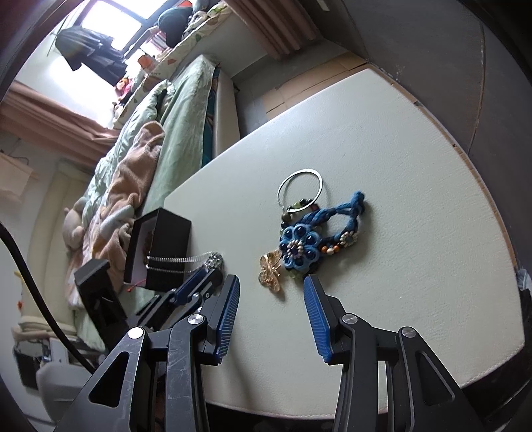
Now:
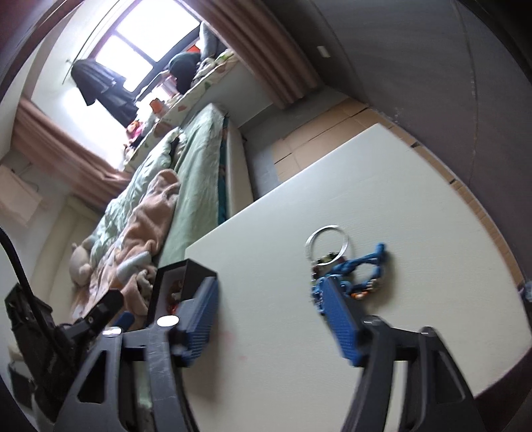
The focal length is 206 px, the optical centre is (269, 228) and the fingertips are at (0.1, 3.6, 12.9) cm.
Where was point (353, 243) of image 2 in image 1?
[329, 190]
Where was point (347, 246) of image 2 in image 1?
[322, 192]
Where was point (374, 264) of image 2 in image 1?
[349, 215]
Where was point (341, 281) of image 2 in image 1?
[309, 232]
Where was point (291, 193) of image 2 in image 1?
[267, 136]
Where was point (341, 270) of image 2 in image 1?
[312, 220]
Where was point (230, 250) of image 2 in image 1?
[203, 197]
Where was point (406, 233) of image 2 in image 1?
[389, 183]
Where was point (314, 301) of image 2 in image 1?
[281, 254]
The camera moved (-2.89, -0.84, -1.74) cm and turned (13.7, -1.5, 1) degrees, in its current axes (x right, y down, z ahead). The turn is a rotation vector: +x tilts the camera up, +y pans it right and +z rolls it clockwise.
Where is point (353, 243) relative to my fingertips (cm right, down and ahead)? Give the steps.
Match in image 1: (329, 190)
Lens distortion: too large to triangulate
Estimated depth ≈ 20.5 cm
Right of the camera ≈ 8.9 cm
Down from the camera ≈ 1.6 cm
Offset = (right, down, depth) - fingertips = (8.9, 1.6, 20.5) - (0.1, 3.6, 12.9) = (8.8, -2.0, 7.6) cm
Between the fingers? no
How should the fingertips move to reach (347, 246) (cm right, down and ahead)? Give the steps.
Match in image 1: (322, 192)
Lens distortion: too large to triangulate
Estimated depth ≈ 20.8 cm
Right of the camera ≈ 8.4 cm
Down from the camera ≈ 1.9 cm
Offset = (right, down, depth) - fingertips = (8.4, 1.9, 20.8) - (0.1, 3.6, 12.9) = (8.3, -1.7, 7.9) cm
Between the fingers? no
